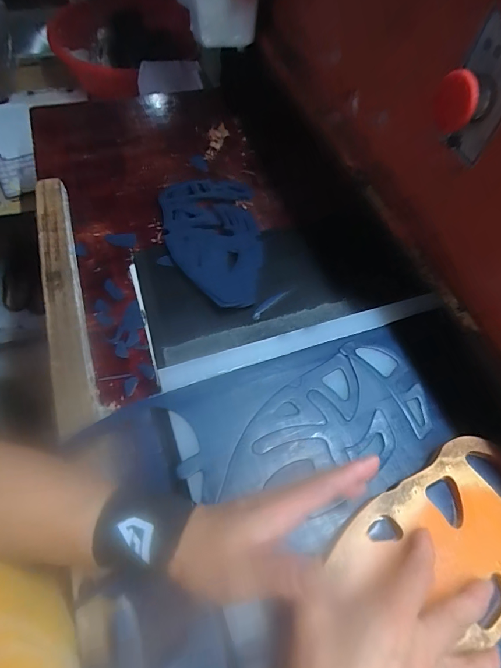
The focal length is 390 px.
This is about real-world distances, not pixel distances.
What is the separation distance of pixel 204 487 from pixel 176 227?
341 millimetres

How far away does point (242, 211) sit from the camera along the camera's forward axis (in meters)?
0.549

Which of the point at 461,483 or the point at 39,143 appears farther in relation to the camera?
the point at 39,143

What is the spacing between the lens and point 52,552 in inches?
9.83

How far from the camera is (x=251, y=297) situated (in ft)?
1.515

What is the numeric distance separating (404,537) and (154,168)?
1.892 feet

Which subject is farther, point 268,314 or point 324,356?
point 268,314

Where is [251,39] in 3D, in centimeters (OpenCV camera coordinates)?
(0.1, -43.6, 58.0)

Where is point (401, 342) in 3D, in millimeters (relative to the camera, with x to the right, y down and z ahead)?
(155, 9, 403)

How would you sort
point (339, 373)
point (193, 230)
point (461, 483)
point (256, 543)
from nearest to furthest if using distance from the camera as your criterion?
point (256, 543) → point (461, 483) → point (339, 373) → point (193, 230)

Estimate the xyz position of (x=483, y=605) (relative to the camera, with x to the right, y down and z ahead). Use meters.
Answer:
(0.151, 0.175, 0.254)

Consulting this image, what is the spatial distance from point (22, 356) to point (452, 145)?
1278mm

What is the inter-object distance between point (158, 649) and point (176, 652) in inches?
0.53

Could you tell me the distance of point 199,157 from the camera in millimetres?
608

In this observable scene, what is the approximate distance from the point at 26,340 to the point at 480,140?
1.231 m

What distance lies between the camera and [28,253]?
126.7 cm

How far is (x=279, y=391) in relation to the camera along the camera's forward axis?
364 mm

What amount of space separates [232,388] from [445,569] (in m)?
0.212

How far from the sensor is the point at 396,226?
39.7cm

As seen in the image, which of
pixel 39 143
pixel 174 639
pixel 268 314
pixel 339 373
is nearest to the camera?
pixel 174 639

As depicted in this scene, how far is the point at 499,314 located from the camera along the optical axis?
316 millimetres

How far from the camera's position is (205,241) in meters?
0.497

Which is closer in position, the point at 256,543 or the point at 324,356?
the point at 256,543
